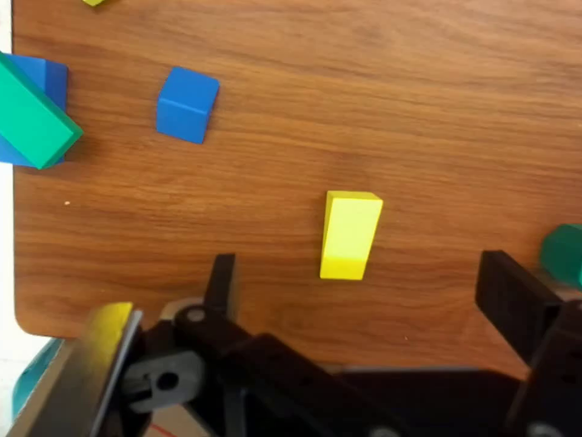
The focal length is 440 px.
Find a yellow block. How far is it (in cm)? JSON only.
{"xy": [353, 210], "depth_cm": 26.6}
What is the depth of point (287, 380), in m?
0.08
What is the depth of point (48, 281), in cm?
30.5
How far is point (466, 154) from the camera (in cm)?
28.6
